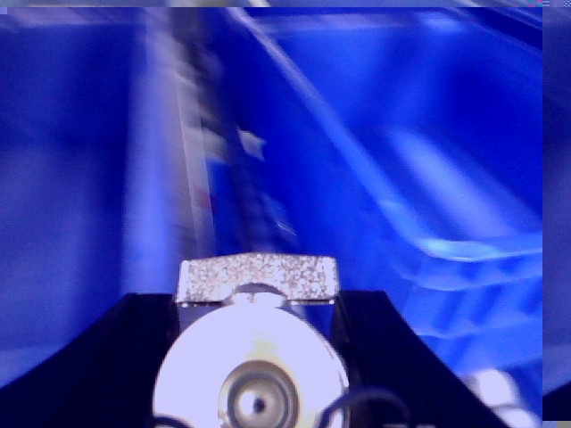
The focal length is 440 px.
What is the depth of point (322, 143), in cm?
36.3
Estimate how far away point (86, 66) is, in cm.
52.4
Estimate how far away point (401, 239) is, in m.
0.257
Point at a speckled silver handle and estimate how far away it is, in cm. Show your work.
Position in the image: (258, 275)
Edges: (179, 280), (338, 277)
Apparent size = sqrt((338 - 179)^2 + (280 - 277)^2) = 159 px
Actual size ≈ 4.2 cm
Depth = focal length * actual size / apparent size = 440 * 4.2 / 159 = 11.6 cm
